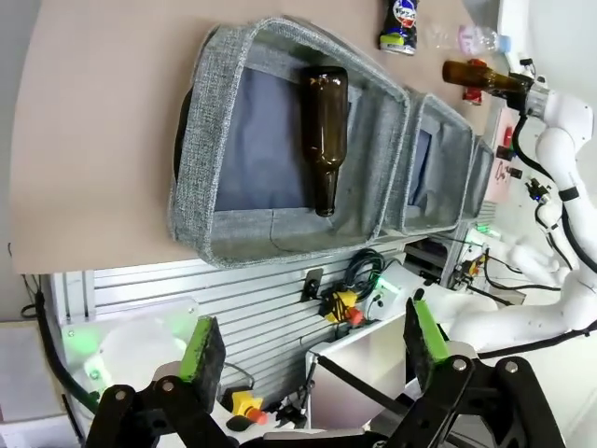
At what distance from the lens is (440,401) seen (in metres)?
0.08

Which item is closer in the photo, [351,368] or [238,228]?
[238,228]

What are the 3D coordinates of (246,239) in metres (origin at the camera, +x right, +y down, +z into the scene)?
(-0.061, 0.012, 0.395)

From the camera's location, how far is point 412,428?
0.08 m

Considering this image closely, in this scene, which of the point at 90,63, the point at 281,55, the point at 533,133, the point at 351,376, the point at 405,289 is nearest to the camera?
the point at 90,63

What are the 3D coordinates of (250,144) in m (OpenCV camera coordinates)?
(-0.053, -0.092, 0.358)

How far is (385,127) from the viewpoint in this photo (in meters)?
0.45

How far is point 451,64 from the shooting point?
25.06 inches

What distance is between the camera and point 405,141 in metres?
0.46

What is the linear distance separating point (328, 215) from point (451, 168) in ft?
1.28

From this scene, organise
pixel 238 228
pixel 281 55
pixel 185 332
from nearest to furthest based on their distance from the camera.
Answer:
pixel 281 55, pixel 238 228, pixel 185 332

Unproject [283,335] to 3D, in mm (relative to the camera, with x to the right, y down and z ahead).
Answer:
(-38, 258, 793)

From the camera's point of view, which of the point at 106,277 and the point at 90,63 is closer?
the point at 90,63

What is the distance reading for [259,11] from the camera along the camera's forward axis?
30.4cm

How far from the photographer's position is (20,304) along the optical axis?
2.564 ft

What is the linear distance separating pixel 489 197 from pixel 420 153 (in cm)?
168.3

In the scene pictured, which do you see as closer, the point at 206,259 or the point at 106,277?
the point at 206,259

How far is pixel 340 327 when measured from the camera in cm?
99.5

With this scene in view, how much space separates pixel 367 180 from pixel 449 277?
5.744 feet

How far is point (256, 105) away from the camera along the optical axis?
344 mm

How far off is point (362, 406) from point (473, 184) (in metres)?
0.84

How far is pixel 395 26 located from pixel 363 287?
72.8 centimetres

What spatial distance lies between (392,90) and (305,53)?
0.13 meters
